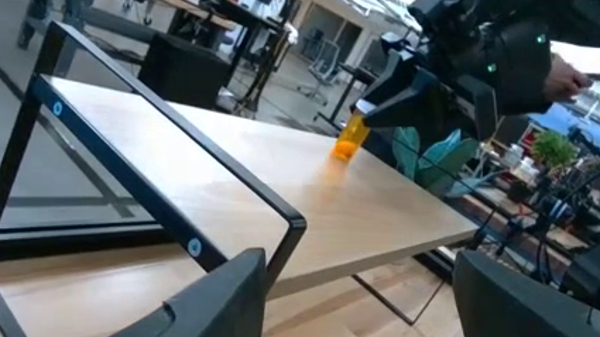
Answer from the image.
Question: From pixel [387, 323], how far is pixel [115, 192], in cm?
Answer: Around 201.9 cm

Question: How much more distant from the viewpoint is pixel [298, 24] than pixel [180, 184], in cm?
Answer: Around 458.3 cm

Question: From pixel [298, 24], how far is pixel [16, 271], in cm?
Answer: Around 475.4 cm

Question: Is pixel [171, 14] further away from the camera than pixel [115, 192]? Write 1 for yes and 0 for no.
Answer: 1

